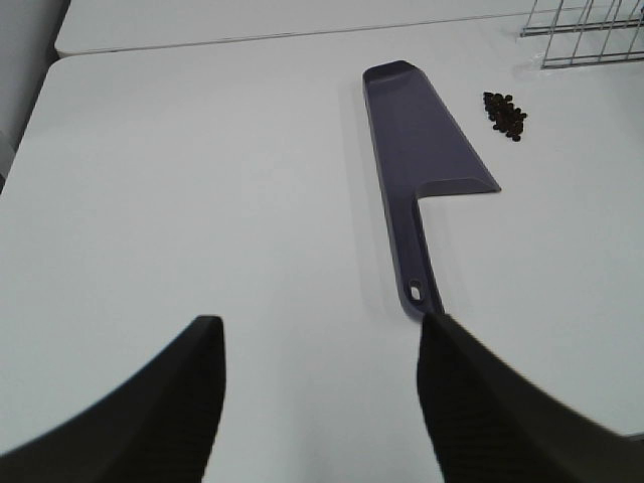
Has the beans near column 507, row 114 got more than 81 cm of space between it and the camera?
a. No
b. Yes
a

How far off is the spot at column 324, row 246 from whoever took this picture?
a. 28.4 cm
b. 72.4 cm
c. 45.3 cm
c

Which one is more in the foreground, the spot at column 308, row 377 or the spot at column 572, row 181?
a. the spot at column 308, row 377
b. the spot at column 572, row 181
a

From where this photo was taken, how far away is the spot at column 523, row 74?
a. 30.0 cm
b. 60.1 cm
b

